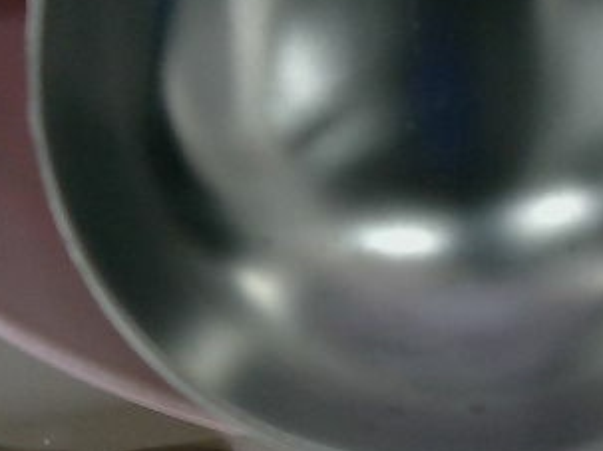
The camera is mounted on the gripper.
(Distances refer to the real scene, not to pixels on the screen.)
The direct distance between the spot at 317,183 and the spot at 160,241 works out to 2.1 cm.
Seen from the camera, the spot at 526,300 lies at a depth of 10.7 cm.
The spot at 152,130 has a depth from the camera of 11.6 cm.
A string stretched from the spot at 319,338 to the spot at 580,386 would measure 3.2 cm.
